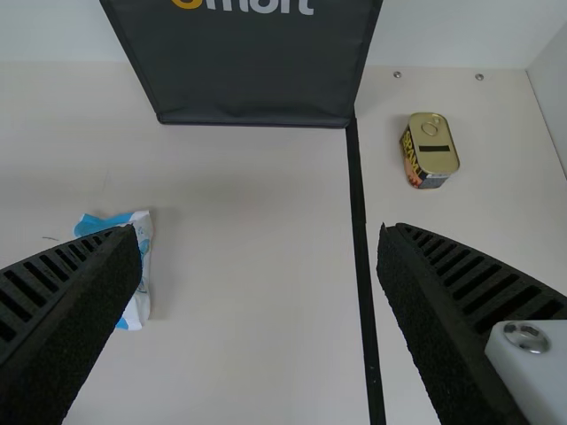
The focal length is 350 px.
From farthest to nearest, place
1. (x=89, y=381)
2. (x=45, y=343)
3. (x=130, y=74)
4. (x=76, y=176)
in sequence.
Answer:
(x=130, y=74) → (x=76, y=176) → (x=89, y=381) → (x=45, y=343)

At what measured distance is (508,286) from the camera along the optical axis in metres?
0.079

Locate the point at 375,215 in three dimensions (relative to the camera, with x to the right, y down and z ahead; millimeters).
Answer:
(123, 5, 472)

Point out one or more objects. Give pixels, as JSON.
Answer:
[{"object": "pack", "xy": [140, 296]}]

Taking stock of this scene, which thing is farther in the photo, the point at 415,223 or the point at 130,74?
the point at 130,74

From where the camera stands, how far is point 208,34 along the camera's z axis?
0.393 meters

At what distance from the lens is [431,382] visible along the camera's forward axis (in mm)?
76

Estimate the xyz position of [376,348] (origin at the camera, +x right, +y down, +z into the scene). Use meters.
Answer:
(0.107, 0.158, 0.402)

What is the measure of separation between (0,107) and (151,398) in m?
0.497

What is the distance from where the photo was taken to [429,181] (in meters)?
0.469

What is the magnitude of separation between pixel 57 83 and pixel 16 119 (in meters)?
0.084

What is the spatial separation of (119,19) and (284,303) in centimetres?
37.2

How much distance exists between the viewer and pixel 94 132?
51.9cm

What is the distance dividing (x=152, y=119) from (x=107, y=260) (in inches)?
19.22

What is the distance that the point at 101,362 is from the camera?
0.388 m

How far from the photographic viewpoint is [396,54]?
1.870 ft

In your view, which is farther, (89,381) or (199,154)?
(199,154)

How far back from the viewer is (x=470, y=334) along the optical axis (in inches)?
2.68
